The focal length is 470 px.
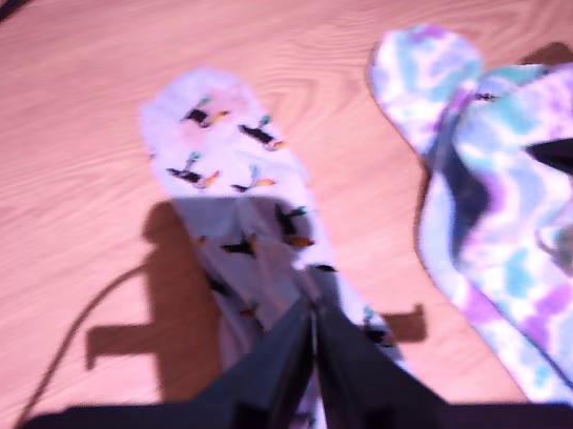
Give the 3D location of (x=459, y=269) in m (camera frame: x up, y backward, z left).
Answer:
(-0.033, -0.279, -0.102)

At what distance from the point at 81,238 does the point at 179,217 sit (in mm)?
59

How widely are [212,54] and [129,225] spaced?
13.3 centimetres

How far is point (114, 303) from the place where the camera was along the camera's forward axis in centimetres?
28.0

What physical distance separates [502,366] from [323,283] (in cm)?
11.7

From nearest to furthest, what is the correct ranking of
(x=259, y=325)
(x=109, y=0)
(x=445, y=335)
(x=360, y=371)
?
(x=360, y=371)
(x=259, y=325)
(x=445, y=335)
(x=109, y=0)

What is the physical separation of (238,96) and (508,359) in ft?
0.710

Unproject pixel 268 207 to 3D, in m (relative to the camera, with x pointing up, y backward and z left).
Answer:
(0.004, -0.261, 0.010)

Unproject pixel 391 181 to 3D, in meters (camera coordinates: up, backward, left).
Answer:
(0.022, -0.310, -0.069)

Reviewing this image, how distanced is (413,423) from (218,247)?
0.209 metres

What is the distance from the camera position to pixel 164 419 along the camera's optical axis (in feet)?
0.188

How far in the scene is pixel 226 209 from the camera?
0.859 ft

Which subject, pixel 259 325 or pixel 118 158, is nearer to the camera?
pixel 259 325

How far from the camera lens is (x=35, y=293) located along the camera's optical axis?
0.918 feet

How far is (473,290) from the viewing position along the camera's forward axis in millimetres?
279

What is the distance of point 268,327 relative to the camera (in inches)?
9.72

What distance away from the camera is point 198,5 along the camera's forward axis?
1.130 feet

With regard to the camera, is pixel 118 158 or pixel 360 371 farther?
pixel 118 158

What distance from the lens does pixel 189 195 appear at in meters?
0.271

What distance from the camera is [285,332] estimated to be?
4.26 inches

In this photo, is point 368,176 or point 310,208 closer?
point 310,208

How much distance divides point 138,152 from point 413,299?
0.196m

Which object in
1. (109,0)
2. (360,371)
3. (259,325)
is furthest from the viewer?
(109,0)
